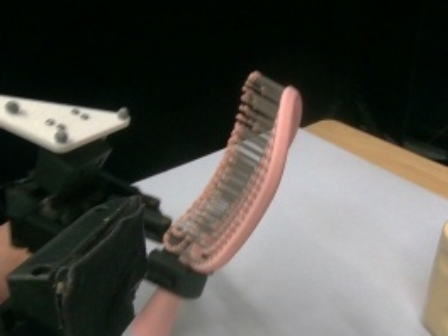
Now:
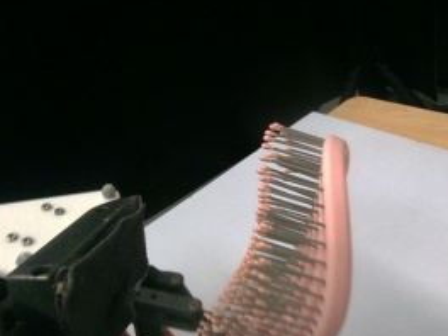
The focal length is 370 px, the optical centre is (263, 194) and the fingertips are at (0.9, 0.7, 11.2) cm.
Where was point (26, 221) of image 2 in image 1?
[60, 115]
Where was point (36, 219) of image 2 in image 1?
[67, 116]
